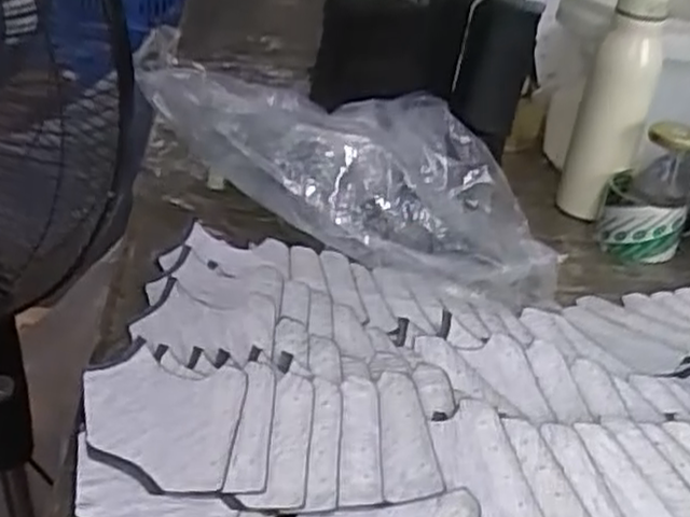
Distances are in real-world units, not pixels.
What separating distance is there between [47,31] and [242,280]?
9.08 inches

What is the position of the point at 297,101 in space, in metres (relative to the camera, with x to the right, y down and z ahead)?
(-0.043, -0.141, 0.747)

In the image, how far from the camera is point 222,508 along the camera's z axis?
47.3 cm

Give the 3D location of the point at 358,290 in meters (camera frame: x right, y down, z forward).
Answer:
(0.011, 0.026, 0.677)

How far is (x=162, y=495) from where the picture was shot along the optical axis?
1.567ft

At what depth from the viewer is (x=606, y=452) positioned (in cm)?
52.7

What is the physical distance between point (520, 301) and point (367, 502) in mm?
261

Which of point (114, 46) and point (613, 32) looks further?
point (613, 32)

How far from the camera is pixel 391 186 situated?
646 millimetres

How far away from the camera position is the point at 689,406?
0.589 meters

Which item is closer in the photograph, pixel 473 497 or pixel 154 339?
pixel 473 497

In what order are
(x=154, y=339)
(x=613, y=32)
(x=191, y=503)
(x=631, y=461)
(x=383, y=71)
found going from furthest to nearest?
(x=383, y=71) > (x=613, y=32) > (x=154, y=339) > (x=631, y=461) > (x=191, y=503)

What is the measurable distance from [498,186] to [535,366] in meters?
0.192

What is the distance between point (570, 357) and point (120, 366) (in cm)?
33.1

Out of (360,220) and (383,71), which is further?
(383,71)

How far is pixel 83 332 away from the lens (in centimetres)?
78.7

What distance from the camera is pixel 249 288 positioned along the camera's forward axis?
649 mm

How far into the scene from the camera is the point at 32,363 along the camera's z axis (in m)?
0.811

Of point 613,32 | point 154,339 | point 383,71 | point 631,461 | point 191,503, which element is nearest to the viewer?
point 191,503

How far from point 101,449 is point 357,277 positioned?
263 mm

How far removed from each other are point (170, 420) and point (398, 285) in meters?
0.235

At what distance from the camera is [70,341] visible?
788mm

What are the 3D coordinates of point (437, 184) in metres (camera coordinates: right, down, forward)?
(0.079, -0.064, 0.715)
